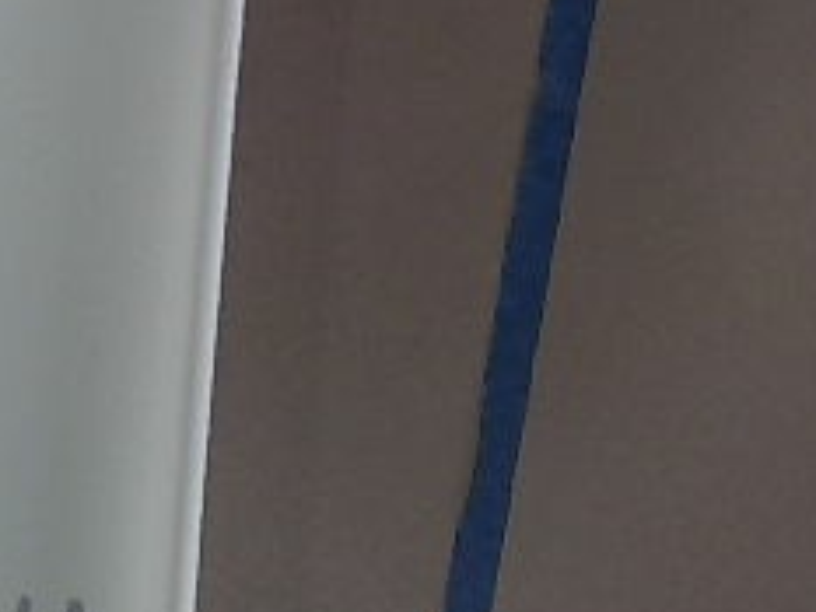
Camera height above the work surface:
34 cm
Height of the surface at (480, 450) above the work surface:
0 cm
